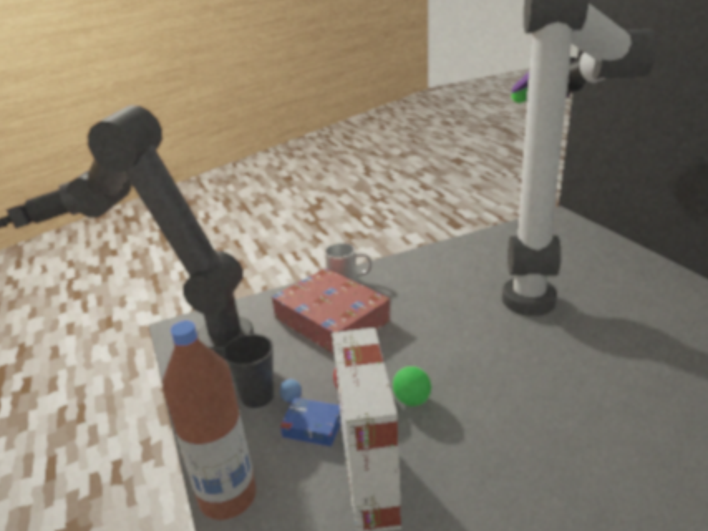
The bottle seen at (208, 425) — depth?
1) 42.0 cm
2) 122.4 cm
3) 71.7 cm
4) 208.9 cm
3
Which of the surface at (410, 274) and the box seen at (368, 430) is the camera farther from?
1) the surface at (410, 274)
2) the box seen at (368, 430)
1
Checking: how far is the surface at (246, 379) from my camera right now?
1) 95.3 cm
2) 48.2 cm
1
What distance is there between the box seen at (368, 430) and the bottle seen at (208, 425)?
1) 20.8 cm
2) 32.0 cm
1
how far away is the surface at (410, 274) from the surface at (594, 93)
1) 98.7 cm
2) 63.5 cm
3) 40.8 cm
2
Of the surface at (594, 93) and the surface at (562, 530), which sits deeper in the scene?
1) the surface at (594, 93)
2) the surface at (562, 530)
1
Tell me the distance from the camera to the surface at (688, 201).
1) 261.8 cm
2) 60.1 cm
3) 125.5 cm
4) 546.3 cm
3
Report the depth value at the surface at (286, 347).
1) 511.0 cm
2) 310.3 cm
3) 188.4 cm
4) 114.4 cm
4
